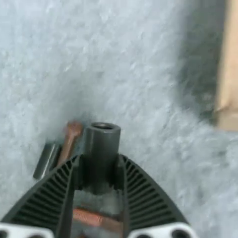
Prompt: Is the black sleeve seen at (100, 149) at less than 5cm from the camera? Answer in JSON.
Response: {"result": false}

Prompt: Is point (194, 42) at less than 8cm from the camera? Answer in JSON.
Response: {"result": false}

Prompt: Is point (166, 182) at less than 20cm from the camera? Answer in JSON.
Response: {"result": true}

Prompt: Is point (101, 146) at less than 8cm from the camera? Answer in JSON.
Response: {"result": false}

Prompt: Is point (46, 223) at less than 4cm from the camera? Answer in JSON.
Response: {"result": false}

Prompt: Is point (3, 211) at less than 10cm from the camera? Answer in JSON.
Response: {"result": false}

